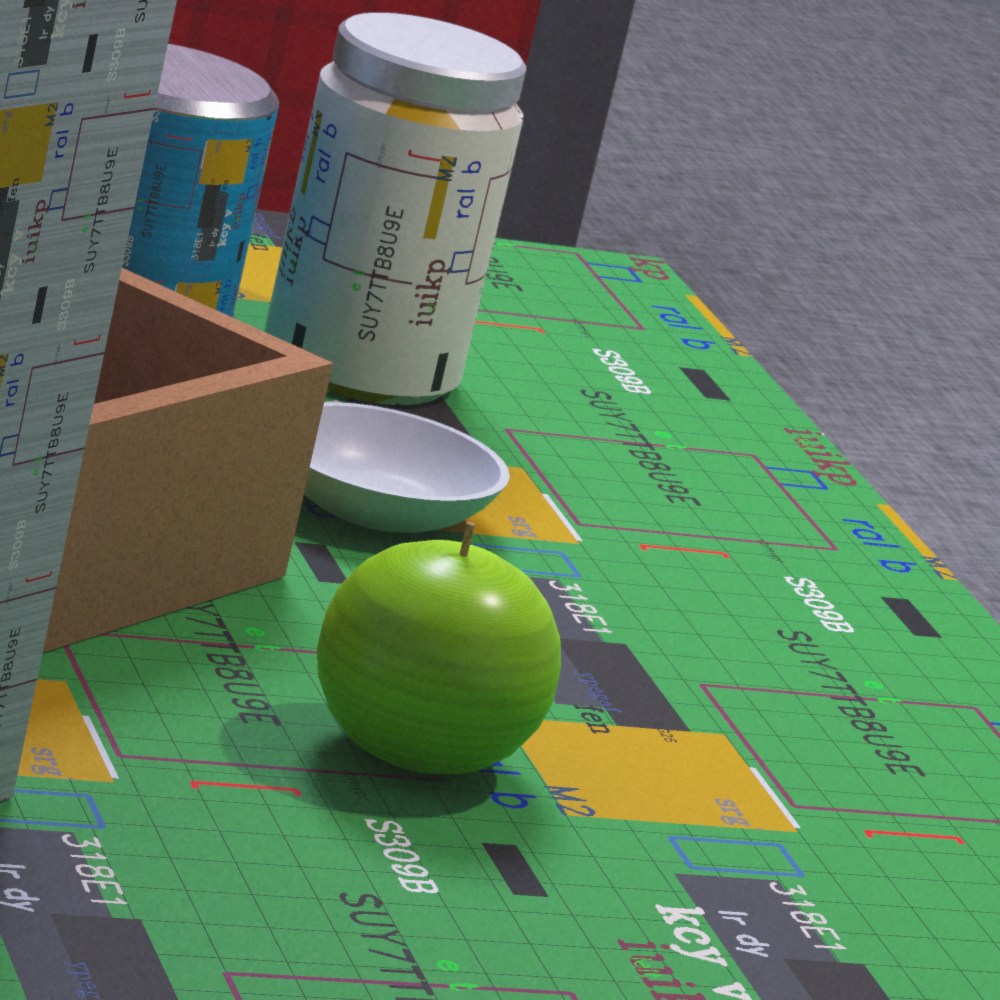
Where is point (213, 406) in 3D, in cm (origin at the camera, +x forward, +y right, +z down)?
(139.6, -8.8, -2.9)

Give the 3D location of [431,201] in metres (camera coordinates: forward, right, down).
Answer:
(1.616, -0.024, -0.107)

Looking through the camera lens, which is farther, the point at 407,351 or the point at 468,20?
the point at 468,20

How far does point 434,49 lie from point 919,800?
364 millimetres

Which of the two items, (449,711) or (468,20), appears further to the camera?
(468,20)

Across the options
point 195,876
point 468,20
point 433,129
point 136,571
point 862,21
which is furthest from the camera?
point 862,21

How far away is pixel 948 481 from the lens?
462.8 cm

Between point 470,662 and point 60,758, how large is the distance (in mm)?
122

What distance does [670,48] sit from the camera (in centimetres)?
603.4

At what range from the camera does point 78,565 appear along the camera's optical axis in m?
1.368

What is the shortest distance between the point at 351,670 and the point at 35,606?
11.8cm

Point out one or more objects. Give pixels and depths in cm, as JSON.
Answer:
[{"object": "jar", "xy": [398, 205], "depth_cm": 161.6}]

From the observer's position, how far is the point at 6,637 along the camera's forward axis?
1239 mm

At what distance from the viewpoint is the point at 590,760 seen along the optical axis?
1.389 m

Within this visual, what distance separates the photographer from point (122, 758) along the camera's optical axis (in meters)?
1.314

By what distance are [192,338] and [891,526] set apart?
313 mm

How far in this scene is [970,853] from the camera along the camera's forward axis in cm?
138.8

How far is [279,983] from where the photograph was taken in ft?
3.949
